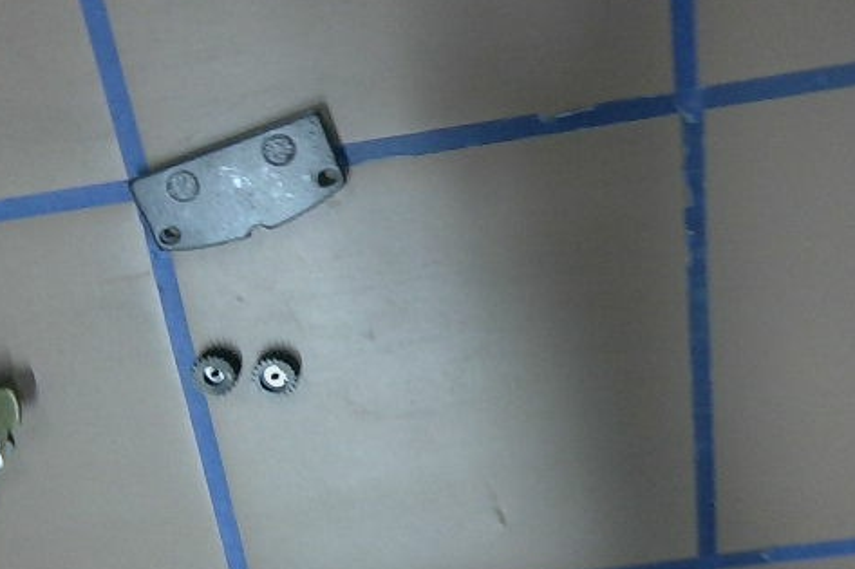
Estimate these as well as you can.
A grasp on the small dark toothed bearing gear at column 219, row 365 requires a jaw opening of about 2 cm.
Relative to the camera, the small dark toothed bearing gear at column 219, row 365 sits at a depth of 39 cm.
